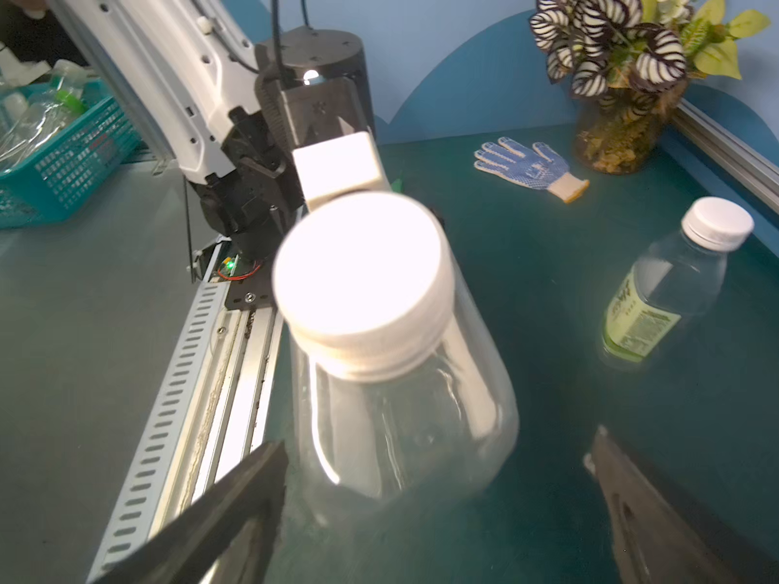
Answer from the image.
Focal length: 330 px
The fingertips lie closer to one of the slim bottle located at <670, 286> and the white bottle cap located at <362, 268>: the white bottle cap.
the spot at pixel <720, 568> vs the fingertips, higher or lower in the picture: Lower.
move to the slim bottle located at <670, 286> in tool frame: 19.7 cm right, 4.9 cm down, 19.0 cm forward.
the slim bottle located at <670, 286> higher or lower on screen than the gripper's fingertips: Higher.
